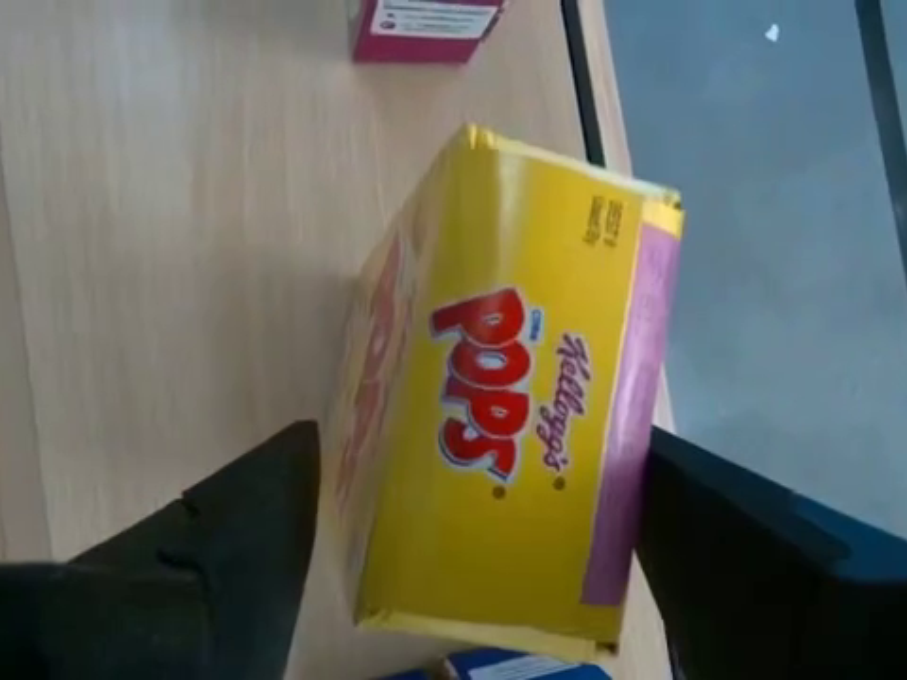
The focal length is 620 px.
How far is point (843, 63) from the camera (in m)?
1.40
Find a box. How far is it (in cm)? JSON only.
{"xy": [490, 422], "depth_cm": 8.1}
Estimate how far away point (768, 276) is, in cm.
130.8
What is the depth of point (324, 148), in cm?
20.2
